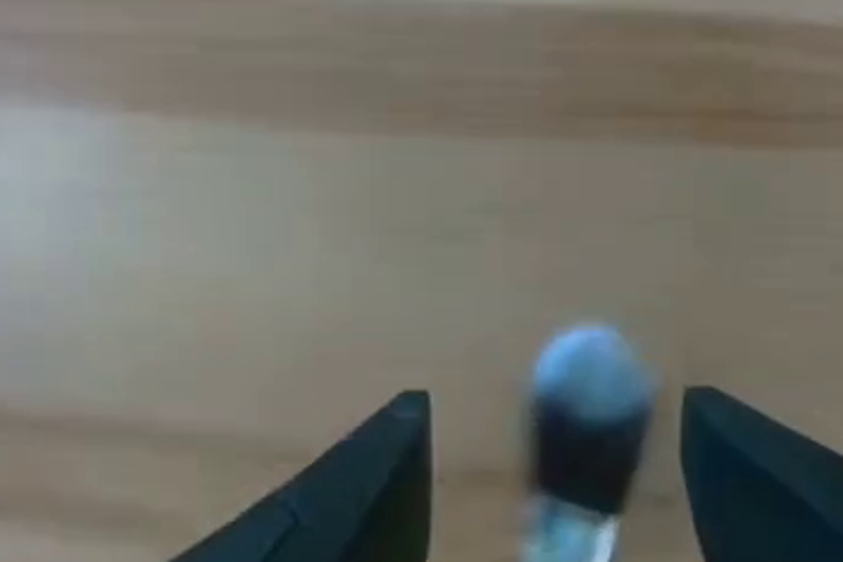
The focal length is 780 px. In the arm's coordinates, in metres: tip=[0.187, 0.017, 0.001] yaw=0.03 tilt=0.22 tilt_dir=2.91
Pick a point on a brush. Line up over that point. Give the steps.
Brush: pixel (570, 498)
Spot straight below the gripper: (591, 367)
Offset right in the picture ≈ -0.003 m
Offset up in the picture ≈ -0.025 m
Picture right, in the arm's axes = (cos(yaw), sin(yaw)) = (cos(0.03), sin(0.03)) = (1.000, 0.030)
Picture up, in the arm's axes = (-sin(yaw), cos(yaw)) = (-0.030, 1.000)
Move = offset right · picture right + offset up · picture up = -0.003 · (1.000, 0.030) + (-0.025) · (-0.030, 1.000) = (-0.002, -0.025) m
Goal = tip + move = (0.187, 0.017) + (-0.002, -0.025) = (0.185, -0.008) m
Length of the move = √((-0.002)² + (-0.025)²) = 0.025 m
Already lined up (within 0.02 m)? 0.025 ≥ 0.02, so no
